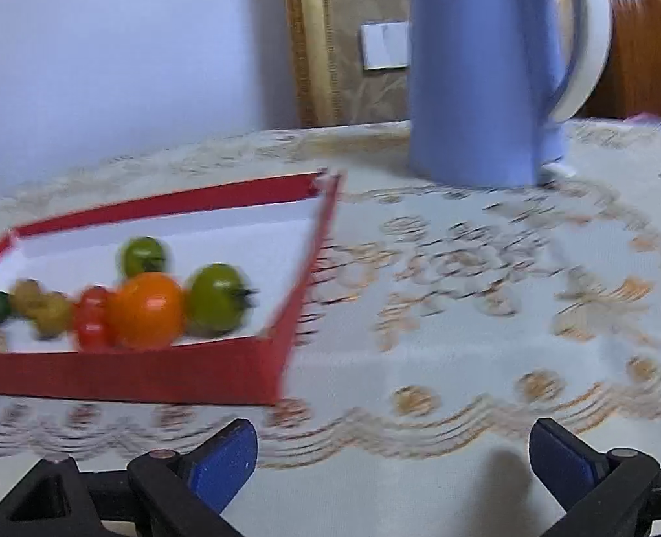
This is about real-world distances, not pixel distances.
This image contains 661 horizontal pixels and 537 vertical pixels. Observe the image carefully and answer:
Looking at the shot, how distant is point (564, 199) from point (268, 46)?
0.759 m

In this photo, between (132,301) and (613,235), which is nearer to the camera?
(132,301)

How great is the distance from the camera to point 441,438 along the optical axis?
0.551ft

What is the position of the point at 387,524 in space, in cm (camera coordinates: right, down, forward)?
(1.6, 8.1, 13.9)

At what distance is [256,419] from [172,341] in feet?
0.243

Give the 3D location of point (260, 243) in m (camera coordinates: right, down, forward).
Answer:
(-0.048, -0.018, 0.332)

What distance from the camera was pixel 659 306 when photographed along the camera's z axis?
21.2 centimetres

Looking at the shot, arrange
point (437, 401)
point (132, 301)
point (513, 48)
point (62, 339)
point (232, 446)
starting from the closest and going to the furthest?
point (232, 446)
point (437, 401)
point (132, 301)
point (62, 339)
point (513, 48)

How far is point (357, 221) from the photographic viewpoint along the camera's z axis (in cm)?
35.2

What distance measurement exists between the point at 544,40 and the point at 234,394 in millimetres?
338

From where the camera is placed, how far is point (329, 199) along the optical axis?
314 millimetres

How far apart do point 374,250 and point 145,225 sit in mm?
190

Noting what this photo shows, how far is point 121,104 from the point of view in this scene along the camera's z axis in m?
0.929

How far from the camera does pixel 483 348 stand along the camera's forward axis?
209 mm

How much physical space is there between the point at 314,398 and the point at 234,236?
6.98 inches

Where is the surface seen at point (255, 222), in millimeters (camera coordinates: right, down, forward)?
(-56, -34, 357)

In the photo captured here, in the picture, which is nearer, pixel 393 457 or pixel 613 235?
pixel 393 457

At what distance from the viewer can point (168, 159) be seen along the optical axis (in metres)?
0.638

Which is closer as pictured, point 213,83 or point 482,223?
point 482,223

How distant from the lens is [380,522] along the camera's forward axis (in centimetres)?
14.0

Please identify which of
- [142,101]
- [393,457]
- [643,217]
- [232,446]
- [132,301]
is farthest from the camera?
[142,101]

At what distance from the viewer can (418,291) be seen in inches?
10.16

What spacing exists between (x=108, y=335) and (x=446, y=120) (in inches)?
11.72
